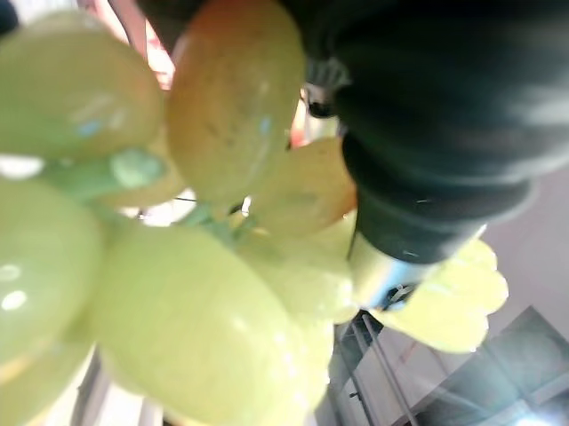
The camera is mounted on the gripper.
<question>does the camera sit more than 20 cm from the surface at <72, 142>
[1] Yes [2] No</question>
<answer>2</answer>
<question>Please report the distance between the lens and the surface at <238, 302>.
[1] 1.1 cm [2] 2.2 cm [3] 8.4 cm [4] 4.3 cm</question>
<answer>3</answer>
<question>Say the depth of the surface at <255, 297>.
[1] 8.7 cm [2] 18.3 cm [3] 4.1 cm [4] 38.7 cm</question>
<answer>1</answer>
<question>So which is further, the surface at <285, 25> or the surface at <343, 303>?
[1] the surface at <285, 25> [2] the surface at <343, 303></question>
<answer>2</answer>
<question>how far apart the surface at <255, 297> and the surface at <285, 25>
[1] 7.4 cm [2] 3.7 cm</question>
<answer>1</answer>
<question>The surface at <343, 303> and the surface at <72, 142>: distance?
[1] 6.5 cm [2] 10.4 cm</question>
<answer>2</answer>
